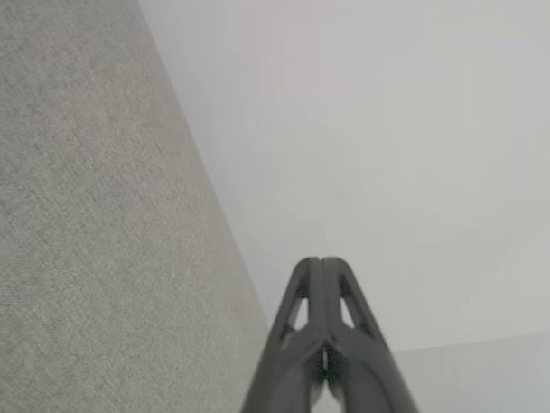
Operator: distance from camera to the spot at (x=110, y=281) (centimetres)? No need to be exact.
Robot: 24 cm
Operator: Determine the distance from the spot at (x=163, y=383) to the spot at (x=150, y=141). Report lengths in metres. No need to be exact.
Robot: 0.15 m
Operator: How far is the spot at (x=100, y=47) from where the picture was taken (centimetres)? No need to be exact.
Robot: 27 cm
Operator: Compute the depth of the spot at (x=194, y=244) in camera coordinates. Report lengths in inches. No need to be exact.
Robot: 13 in
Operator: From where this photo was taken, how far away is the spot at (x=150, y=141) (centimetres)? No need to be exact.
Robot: 30 cm
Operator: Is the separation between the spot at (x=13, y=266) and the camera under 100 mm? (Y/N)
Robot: N
